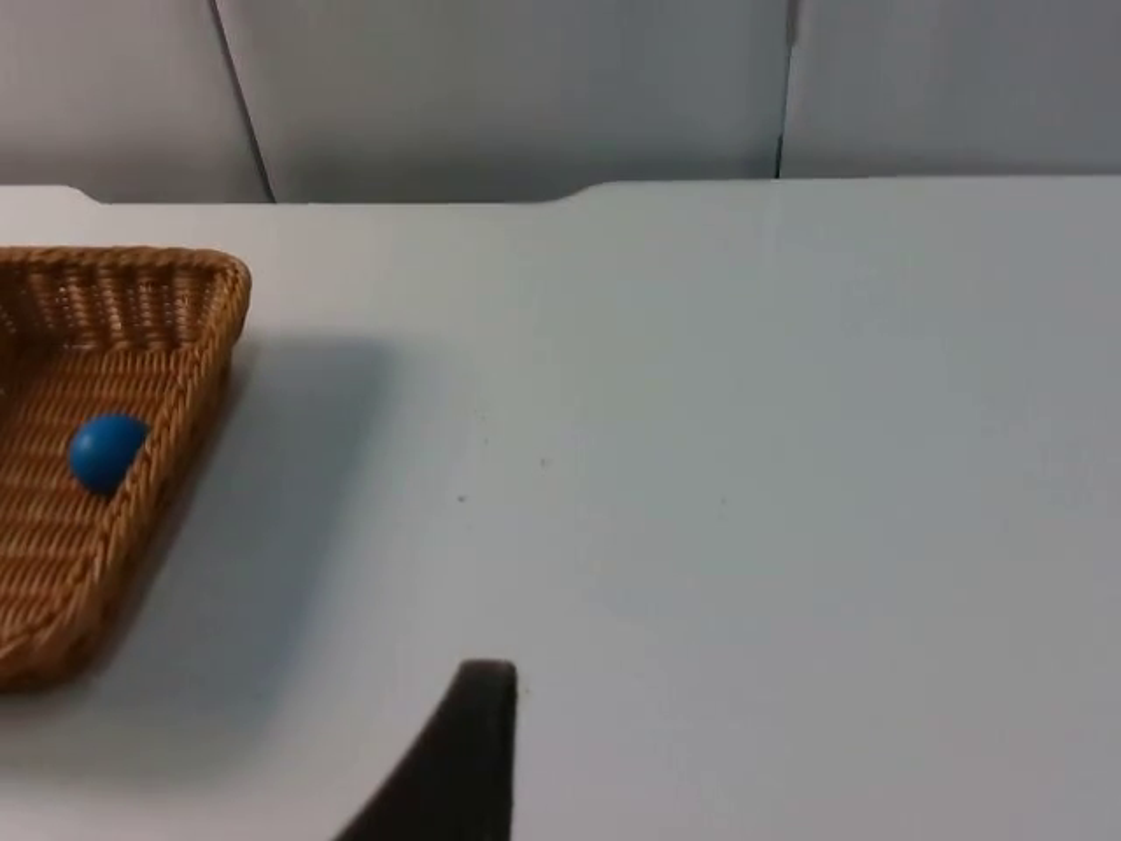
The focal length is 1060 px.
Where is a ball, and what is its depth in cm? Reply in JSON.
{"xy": [105, 449], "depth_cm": 56.4}
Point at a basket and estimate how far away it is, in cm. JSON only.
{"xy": [167, 463], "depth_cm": 51.2}
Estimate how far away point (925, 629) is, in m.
0.493
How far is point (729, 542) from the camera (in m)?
0.537
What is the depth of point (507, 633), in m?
0.500
